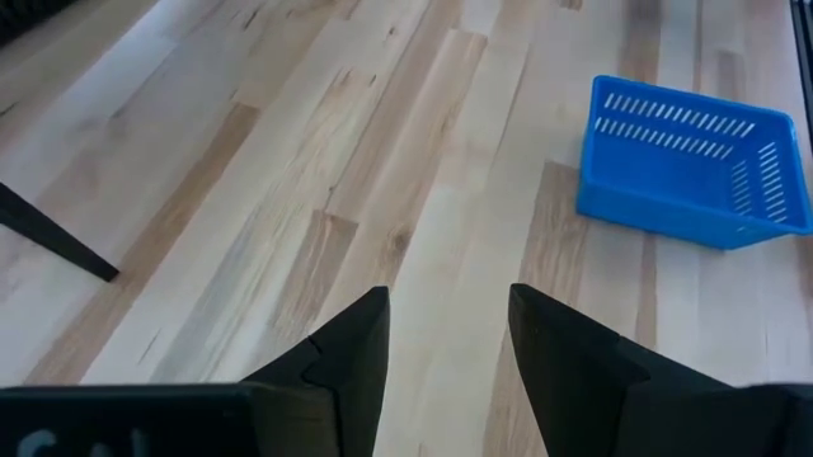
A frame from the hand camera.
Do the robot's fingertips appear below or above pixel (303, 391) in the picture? The robot's fingertips appear above pixel (303, 391) in the picture.
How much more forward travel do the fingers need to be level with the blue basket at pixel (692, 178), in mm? Around 262 millimeters to go.
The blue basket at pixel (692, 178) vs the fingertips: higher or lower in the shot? In the shot, the blue basket at pixel (692, 178) appears higher than the fingertips.
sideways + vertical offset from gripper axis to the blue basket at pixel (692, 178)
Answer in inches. You'd move 9.5 inches to the right and 0.9 inches down.
